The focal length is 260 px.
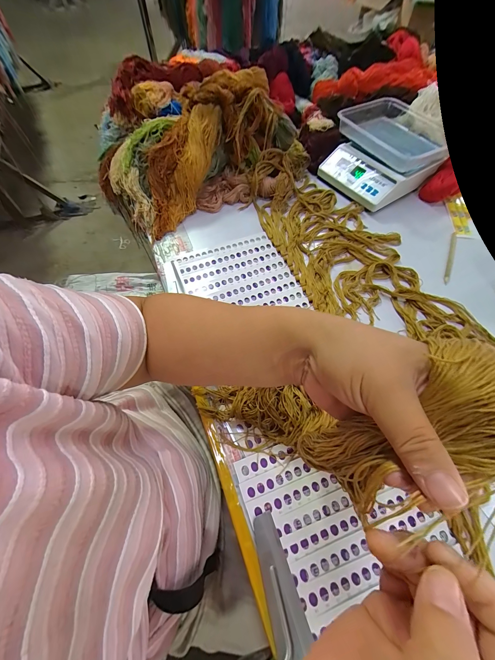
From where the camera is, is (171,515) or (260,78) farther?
(260,78)

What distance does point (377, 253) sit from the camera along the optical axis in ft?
1.783

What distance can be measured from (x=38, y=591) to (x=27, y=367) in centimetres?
13.3

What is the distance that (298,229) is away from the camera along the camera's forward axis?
1.855 feet

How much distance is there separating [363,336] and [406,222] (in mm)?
569

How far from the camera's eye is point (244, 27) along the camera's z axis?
122.6 cm

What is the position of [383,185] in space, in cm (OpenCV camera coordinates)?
(30.5, -32.4, 58.3)

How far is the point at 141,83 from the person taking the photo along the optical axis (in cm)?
66.0

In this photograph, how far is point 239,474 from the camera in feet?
1.157

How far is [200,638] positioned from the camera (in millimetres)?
372

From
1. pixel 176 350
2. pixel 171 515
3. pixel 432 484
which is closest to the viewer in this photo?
pixel 432 484

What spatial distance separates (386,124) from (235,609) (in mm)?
1047

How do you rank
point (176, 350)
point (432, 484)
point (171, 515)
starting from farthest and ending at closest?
point (171, 515) → point (176, 350) → point (432, 484)

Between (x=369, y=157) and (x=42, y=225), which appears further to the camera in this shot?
(x=42, y=225)

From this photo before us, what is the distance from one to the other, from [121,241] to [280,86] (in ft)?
3.211

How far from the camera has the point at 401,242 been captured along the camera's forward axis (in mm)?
556

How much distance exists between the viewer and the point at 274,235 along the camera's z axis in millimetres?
559

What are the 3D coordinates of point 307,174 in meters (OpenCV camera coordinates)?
(0.154, -0.399, 0.668)

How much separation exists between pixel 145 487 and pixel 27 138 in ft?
7.091

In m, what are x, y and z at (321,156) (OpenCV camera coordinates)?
(0.184, -0.431, 0.646)

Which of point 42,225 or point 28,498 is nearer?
point 28,498

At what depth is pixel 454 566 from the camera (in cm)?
11.3

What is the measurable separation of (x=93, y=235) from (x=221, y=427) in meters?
1.476
